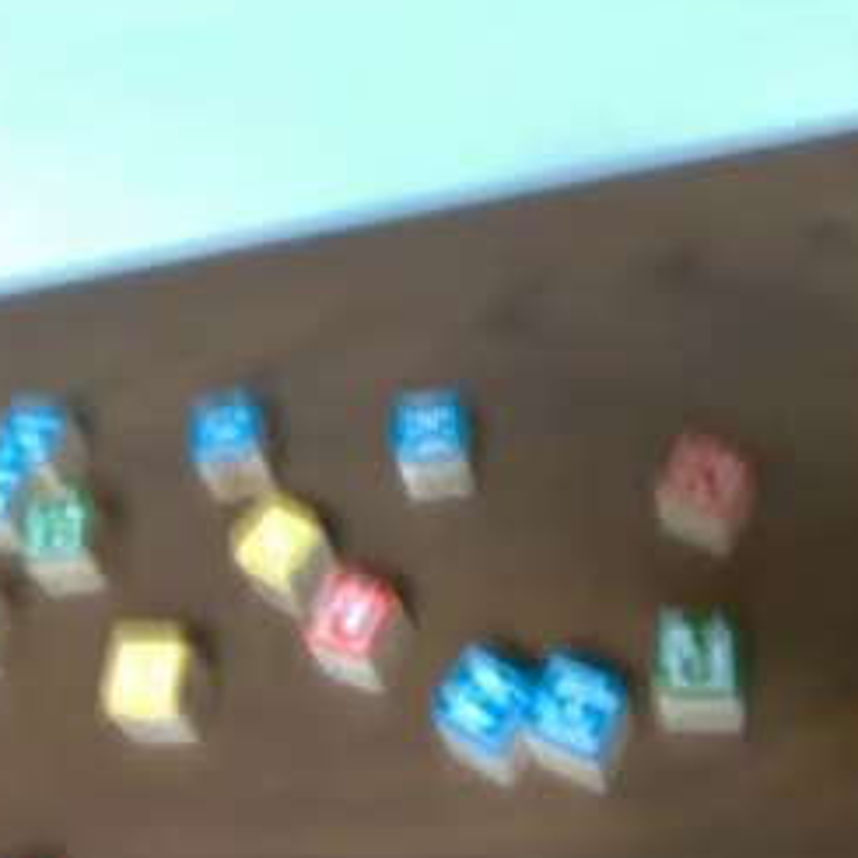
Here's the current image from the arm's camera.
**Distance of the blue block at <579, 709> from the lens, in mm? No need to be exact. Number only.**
414

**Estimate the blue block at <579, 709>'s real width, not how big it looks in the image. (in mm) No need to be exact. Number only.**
32

